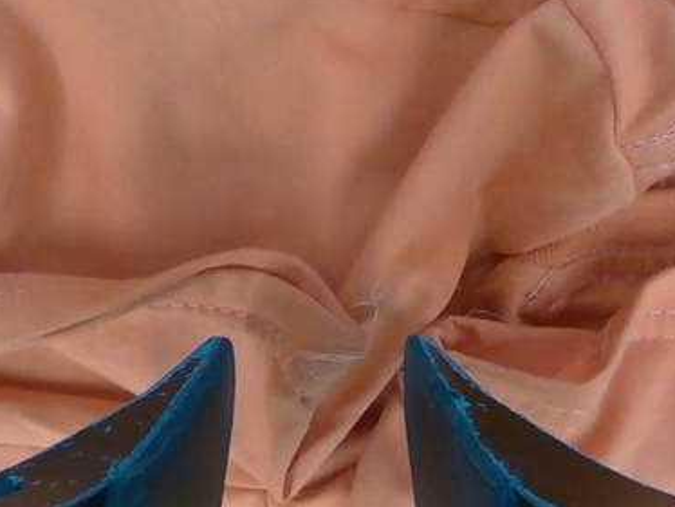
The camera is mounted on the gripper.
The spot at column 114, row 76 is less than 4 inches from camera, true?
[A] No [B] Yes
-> A
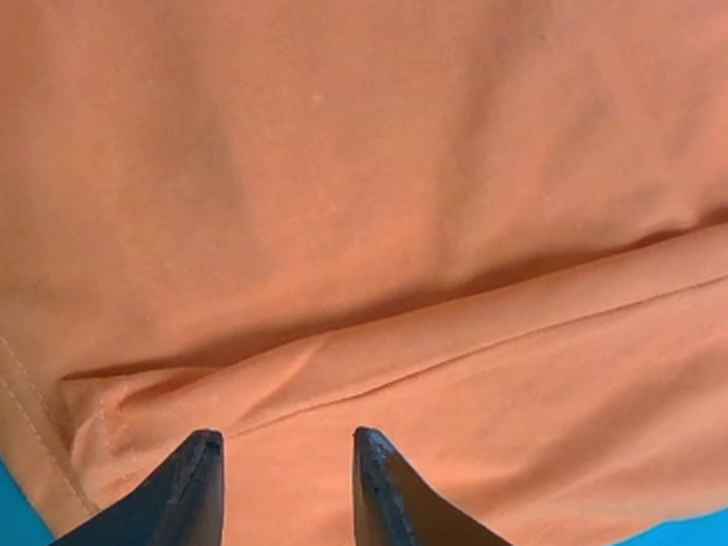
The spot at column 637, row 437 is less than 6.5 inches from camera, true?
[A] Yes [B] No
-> B
